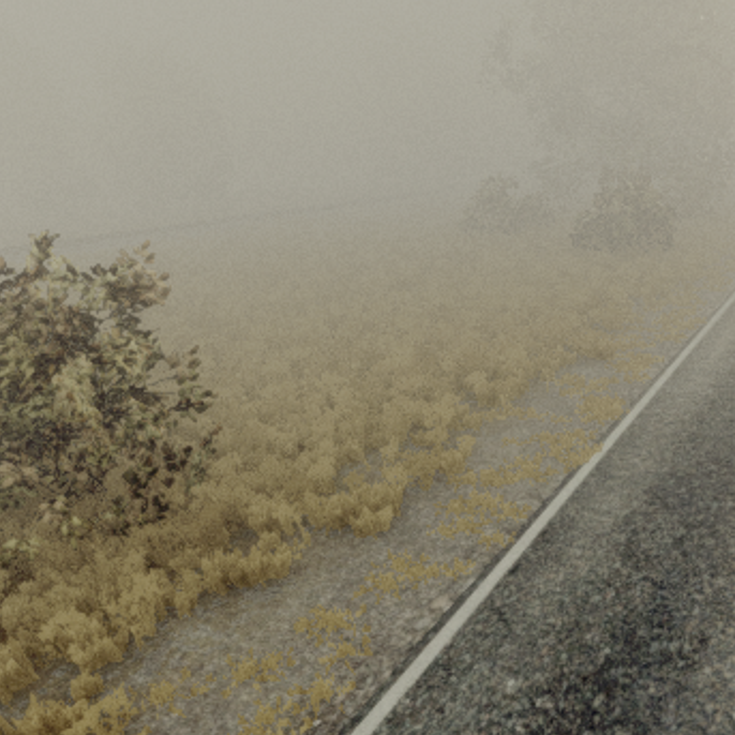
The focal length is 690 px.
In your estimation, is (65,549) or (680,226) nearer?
(65,549)

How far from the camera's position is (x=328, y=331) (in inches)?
774

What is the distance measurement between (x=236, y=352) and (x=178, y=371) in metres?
7.32

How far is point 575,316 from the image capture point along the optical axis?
1730cm

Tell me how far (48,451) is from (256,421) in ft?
12.6

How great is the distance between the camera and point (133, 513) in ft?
30.1

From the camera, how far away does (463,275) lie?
24588 millimetres

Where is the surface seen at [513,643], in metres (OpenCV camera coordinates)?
(1.38, 2.63, 6.11)

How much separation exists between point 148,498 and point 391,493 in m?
3.33

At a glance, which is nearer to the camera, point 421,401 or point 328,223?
point 421,401

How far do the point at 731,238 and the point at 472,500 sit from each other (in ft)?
88.9

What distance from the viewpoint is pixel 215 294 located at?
2563 centimetres

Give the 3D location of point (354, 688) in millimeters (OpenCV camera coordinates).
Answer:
(-115, 2989, 6146)

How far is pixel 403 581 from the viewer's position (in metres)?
7.71

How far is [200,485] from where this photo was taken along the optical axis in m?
10.4

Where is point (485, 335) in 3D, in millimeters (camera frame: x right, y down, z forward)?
(3039, -769, 17299)

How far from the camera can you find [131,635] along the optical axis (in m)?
7.50

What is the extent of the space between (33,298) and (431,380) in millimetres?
6680

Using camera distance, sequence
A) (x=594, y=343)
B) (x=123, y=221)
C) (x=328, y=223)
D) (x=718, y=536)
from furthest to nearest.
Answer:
1. (x=123, y=221)
2. (x=328, y=223)
3. (x=594, y=343)
4. (x=718, y=536)

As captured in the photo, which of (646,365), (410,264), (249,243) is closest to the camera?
(646,365)

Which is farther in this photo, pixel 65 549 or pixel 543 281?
pixel 543 281

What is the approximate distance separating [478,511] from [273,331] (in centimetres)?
1018
